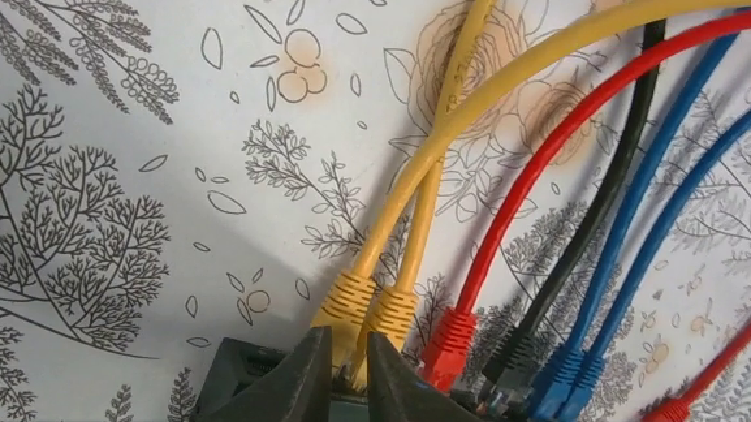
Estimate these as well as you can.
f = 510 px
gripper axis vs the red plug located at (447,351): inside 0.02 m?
no
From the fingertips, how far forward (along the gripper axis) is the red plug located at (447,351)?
Looks like 0.011 m.
